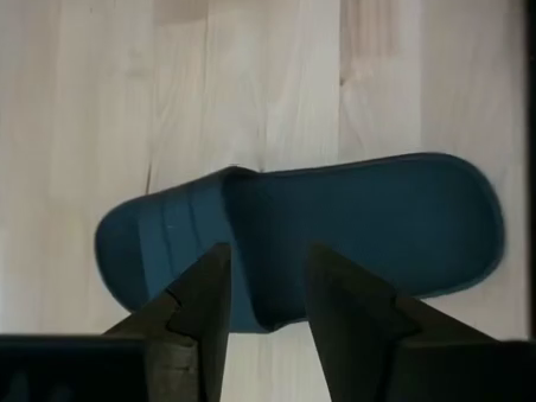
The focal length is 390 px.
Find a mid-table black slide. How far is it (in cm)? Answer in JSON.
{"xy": [401, 211], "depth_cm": 20.7}
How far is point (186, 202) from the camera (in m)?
0.208
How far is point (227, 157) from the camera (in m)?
0.251
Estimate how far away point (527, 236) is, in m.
0.193
